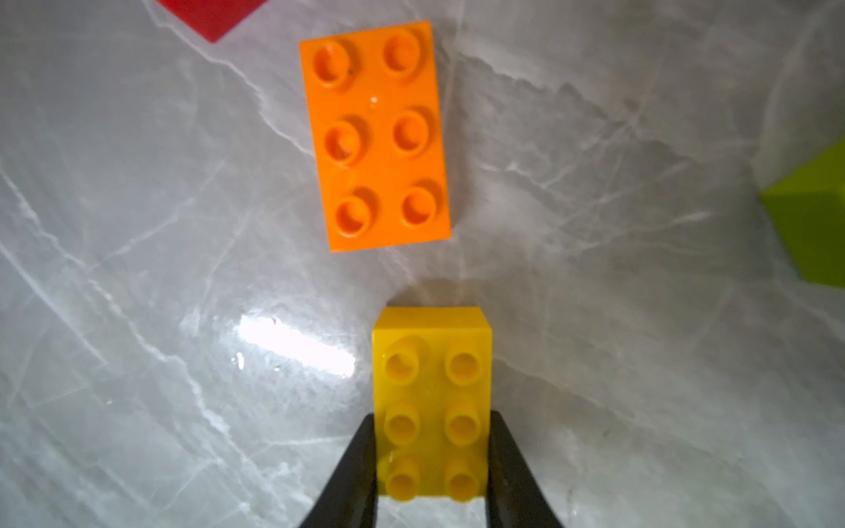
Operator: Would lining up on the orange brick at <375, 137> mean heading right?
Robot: No
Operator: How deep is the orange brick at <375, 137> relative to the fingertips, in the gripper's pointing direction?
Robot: Around 15 mm forward.
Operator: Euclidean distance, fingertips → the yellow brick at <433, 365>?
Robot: Looks like 30 mm.
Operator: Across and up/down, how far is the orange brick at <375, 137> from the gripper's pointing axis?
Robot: Go 12 mm left and 81 mm up.
